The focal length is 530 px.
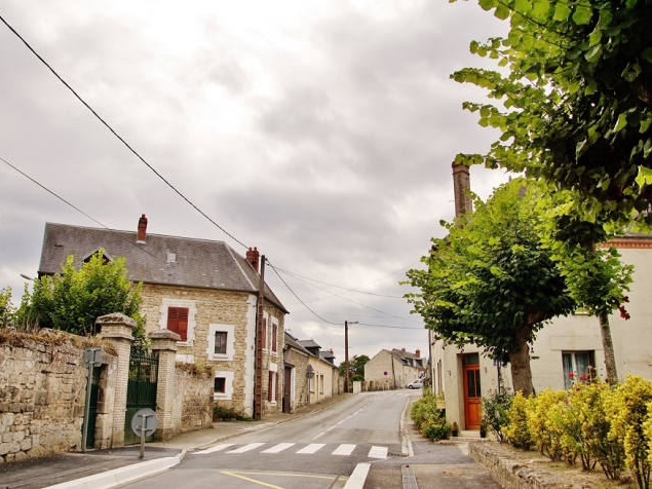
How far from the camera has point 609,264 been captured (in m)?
8.08

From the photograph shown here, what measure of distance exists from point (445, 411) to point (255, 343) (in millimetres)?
10143

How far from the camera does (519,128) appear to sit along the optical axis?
431 centimetres

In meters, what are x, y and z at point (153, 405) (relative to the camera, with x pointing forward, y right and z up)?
(14.24, -4.67, -4.35)

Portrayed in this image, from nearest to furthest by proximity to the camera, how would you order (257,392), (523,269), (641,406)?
1. (641,406)
2. (523,269)
3. (257,392)

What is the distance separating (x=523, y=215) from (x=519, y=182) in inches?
221

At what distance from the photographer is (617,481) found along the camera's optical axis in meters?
5.07

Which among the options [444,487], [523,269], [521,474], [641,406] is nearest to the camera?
[641,406]

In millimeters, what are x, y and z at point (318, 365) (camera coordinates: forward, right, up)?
(42683, -587, -9777)

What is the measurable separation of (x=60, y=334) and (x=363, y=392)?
171ft

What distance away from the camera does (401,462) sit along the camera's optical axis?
10.5m

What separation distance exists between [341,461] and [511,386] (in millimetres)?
7205

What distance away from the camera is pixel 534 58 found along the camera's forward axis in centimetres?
390

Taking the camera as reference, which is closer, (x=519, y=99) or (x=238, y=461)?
(x=519, y=99)

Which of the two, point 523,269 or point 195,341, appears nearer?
point 523,269

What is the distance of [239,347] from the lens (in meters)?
25.5

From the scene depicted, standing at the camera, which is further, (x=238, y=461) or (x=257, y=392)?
(x=257, y=392)

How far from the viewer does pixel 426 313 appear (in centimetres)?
1303

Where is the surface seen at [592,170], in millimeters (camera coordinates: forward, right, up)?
(3844, 1941, 541)

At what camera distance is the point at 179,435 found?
15.5 m

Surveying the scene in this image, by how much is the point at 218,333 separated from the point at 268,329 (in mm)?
3343

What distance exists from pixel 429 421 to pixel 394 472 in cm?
857

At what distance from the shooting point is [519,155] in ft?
15.0
